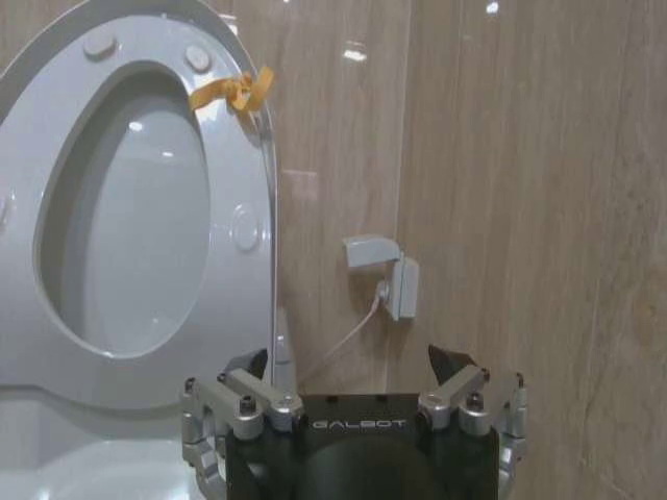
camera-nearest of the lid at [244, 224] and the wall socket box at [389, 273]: The lid
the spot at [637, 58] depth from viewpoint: 31.8 centimeters
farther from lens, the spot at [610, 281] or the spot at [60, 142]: The spot at [60, 142]
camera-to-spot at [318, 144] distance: 77.9 centimeters
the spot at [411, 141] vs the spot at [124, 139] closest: The spot at [124, 139]
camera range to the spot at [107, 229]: 46.6 centimeters
